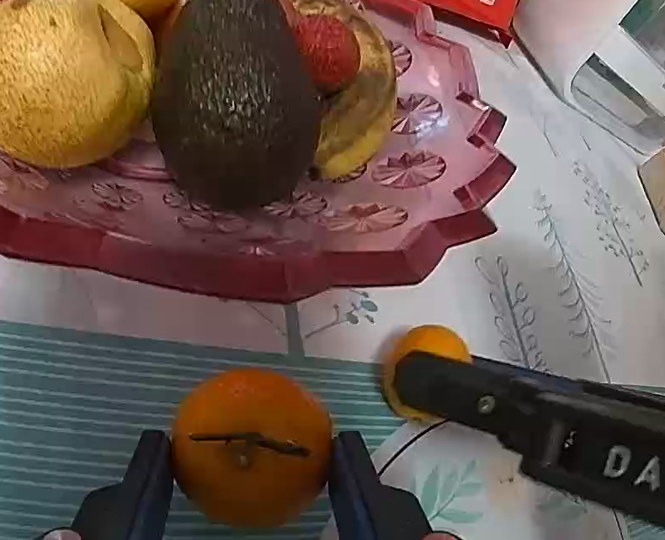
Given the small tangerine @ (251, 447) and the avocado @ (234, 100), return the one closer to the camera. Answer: small tangerine
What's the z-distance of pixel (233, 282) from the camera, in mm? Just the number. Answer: 99
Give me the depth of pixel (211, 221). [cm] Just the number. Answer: 16.5
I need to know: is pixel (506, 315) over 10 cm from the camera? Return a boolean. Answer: True
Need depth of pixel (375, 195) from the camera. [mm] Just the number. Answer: 185
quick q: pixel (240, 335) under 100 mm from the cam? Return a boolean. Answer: False
